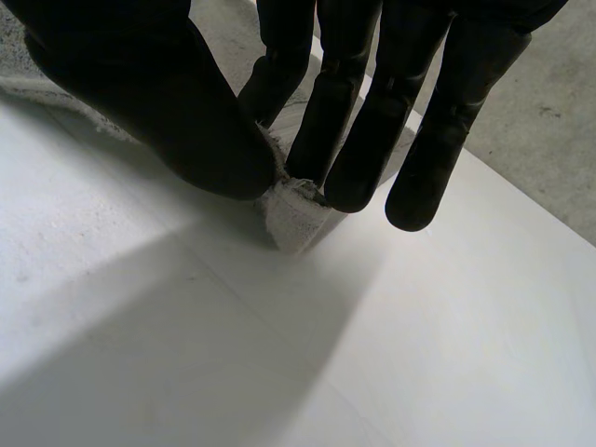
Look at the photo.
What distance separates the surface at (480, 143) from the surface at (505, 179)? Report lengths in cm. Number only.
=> 6.8
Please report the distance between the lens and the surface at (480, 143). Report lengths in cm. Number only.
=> 58.0
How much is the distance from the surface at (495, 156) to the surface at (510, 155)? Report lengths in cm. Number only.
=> 2.1
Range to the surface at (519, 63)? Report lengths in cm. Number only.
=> 52.0
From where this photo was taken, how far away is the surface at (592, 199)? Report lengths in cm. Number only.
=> 53.3
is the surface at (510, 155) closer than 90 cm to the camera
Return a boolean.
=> true
